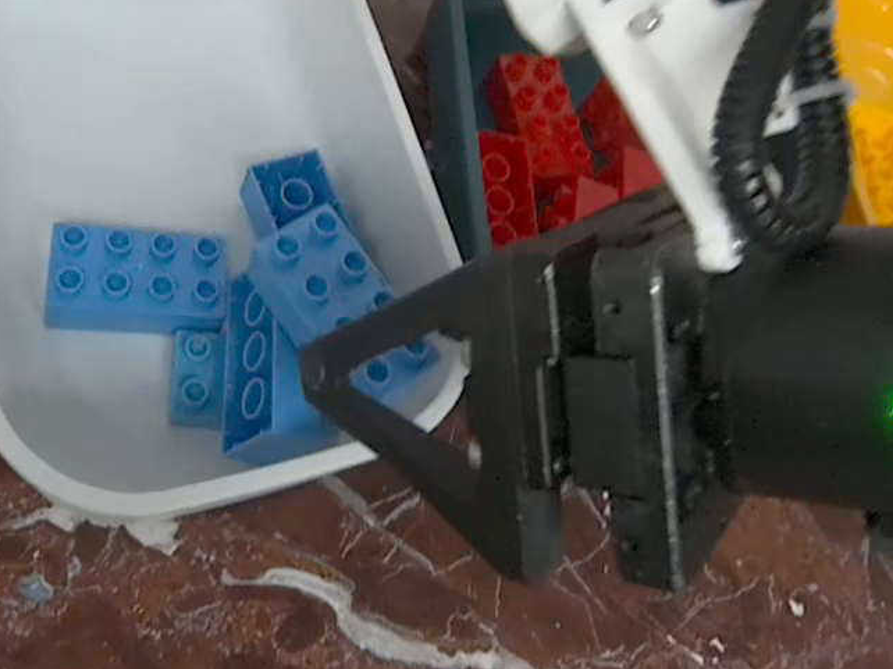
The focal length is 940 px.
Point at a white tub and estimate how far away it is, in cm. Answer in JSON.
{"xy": [149, 34], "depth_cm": 41.3}
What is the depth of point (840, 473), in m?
0.183
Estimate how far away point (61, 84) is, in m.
0.390
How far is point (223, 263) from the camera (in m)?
0.348
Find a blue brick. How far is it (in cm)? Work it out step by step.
Pixel: (131, 277)
Edge pixels: (48, 274), (227, 285)
Apparent size = √((227 - 48)² + (285 - 274)²) = 179 px
Actual size ≈ 6.3 cm
Depth = focal length × actual size / apparent size = 940 × 6.3 / 179 = 33.1 cm
